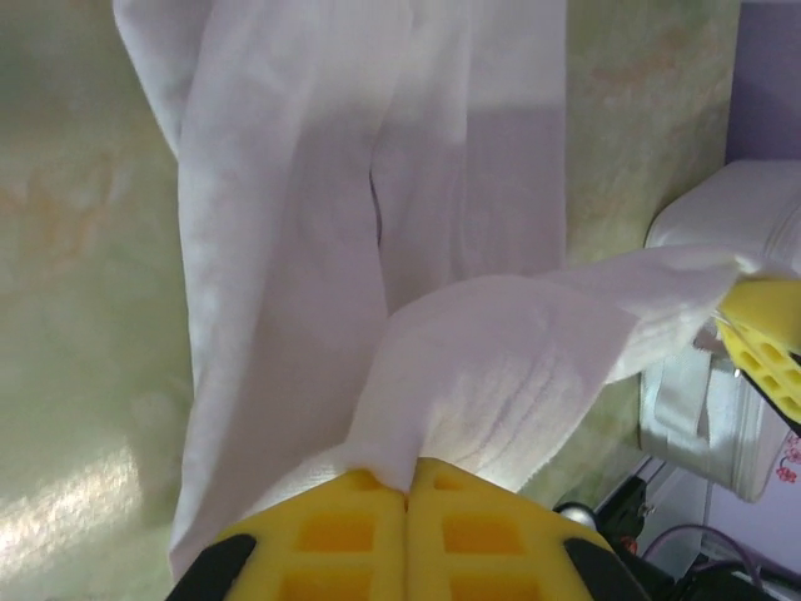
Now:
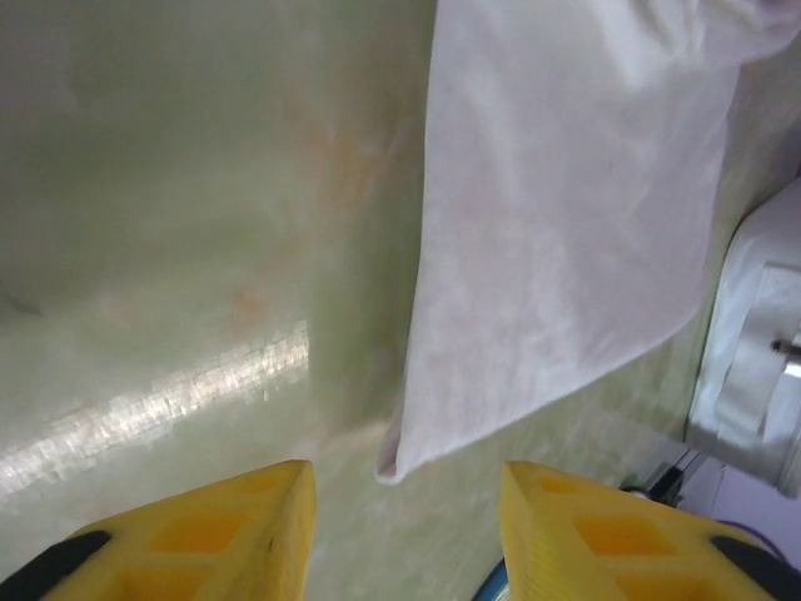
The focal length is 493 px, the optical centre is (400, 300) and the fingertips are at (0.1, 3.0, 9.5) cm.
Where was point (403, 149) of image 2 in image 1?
[129, 193]
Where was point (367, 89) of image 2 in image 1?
[60, 143]
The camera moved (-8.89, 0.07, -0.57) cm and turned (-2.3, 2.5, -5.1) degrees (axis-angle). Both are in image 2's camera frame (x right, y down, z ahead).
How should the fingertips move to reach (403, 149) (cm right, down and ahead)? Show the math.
Same point in image 1: (129, 193)
Lens distortion: small
With the camera's turn undone = (129, 193) rotated by (2.3, -2.5, 5.1) degrees = (109, 143)
Disparity in x = 109 − 403 = -294 px
Pixels from centre = 109 − 400 = -291 px
Depth = (focal length × move right − pixels from centre × move ahead) ÷ disparity = (493 × (-8.89) − (-291) × (-0.57)) ÷ (-294) = (-4382.77 − 165.87) ÷ (-294) = -4548.64 ÷ (-294) = 15.5 cm
Right of the camera = (x − centre x) × depth ÷ focal length = (403 − 400) × 15.5 ÷ 493 = 0.1 cm
Down from the camera = (y − centre y) × depth ÷ focal length = (149 − 300) × 15.5 ÷ 493 = -4.7 cm
From the fingertips = (right, down, depth) − fingertips = (0.1, -4.7, 15.5) − (0.1, 3.0, 9.5) = (0.0, -7.7, 6.0) cm
Would the fingertips close on that exact spot? no
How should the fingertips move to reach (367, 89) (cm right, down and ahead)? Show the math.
Same point in image 1: (60, 143)
Lens distortion: small
With the camera's turn undone = (60, 143) rotated by (2.3, -2.5, 5.1) degrees = (39, 83)
Disparity in x = 39 − 367 = -328 px
Pixels from centre = 39 − 400 = -361 px
Depth = (focal length × move right − pixels from centre × move ahead) ÷ disparity = (493 × (-8.89) − (-361) × (-0.57)) ÷ (-328) = (-4382.77 − 205.77) ÷ (-328) = -4588.54 ÷ (-328) = 14.0 cm
Right of the camera = (x − centre x) × depth ÷ focal length = (367 − 400) × 14.0 ÷ 493 = -0.9 cm
Down from the camera = (y − centre y) × depth ÷ focal length = (89 − 300) × 14.0 ÷ 493 = -6.0 cm
From the fingertips = (right, down, depth) − fingertips = (-0.9, -6.0, 14.0) − (0.1, 3.0, 9.5) = (-1.0, -9.0, 4.5) cm
Would the fingertips close on that exact spot? no
